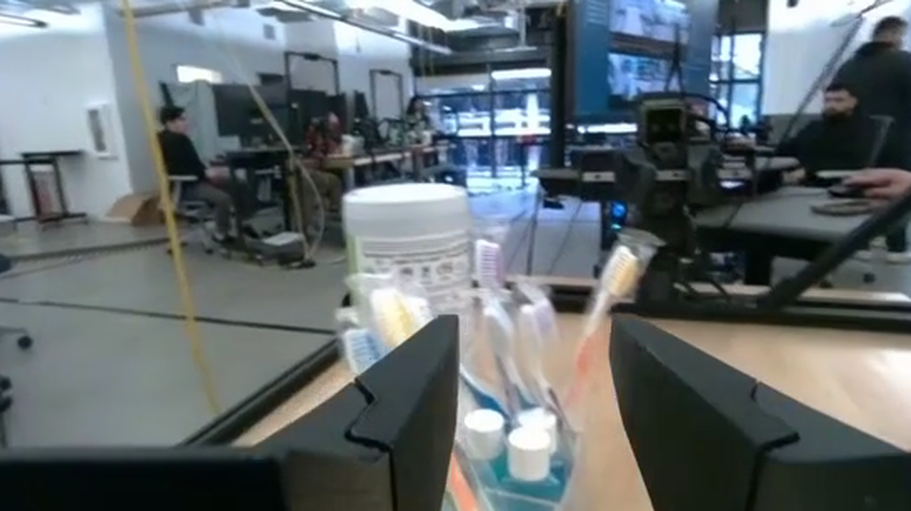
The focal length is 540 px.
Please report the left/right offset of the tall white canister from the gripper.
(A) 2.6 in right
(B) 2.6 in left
B
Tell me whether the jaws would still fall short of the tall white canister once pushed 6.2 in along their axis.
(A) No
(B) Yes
B
